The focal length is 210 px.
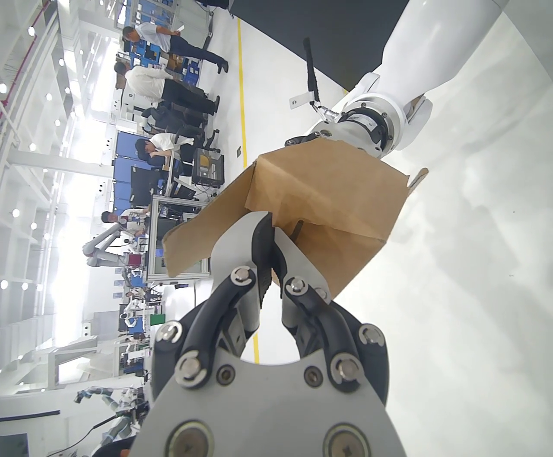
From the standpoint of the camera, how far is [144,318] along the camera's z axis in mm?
6419

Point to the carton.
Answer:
(328, 200)

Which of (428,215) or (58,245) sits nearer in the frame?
(428,215)

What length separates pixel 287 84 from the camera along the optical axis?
190.2 cm

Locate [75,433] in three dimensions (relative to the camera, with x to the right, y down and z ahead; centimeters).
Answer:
(-457.6, 478.9, 416.4)

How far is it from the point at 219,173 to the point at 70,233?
17.932 feet

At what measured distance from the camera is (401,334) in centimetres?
40.5

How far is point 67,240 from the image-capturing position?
540.2 cm

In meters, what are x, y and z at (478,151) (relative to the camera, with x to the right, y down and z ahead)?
(0.349, -0.133, 0.319)

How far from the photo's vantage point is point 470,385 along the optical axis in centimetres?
30.2

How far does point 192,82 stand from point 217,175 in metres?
4.073

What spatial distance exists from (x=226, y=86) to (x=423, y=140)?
12.536 feet

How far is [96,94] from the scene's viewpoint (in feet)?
19.241

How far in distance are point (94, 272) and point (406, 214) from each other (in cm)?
753.3

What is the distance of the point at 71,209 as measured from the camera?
555.8 centimetres

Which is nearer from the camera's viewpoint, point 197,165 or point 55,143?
point 197,165

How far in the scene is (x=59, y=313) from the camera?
5082mm

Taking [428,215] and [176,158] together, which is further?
[176,158]
